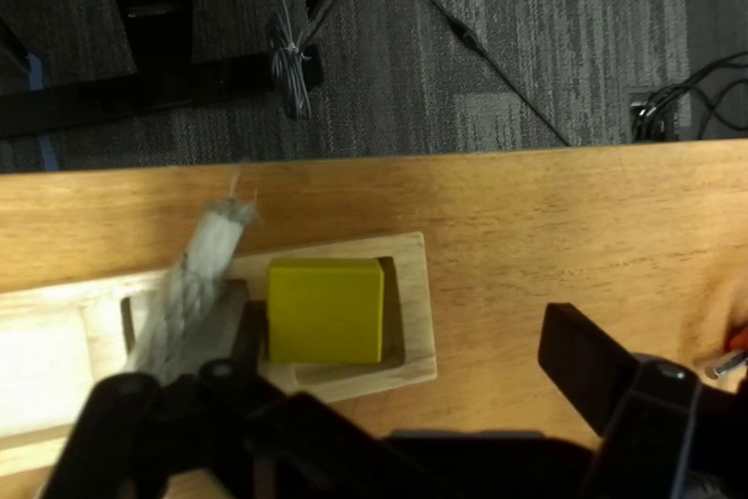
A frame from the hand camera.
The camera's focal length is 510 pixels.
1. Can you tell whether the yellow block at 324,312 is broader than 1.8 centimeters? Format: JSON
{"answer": true}
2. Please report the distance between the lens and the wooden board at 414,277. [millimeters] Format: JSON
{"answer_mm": 175}
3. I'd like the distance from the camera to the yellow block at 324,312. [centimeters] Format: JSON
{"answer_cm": 13.8}
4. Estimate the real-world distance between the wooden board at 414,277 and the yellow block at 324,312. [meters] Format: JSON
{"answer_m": 0.049}
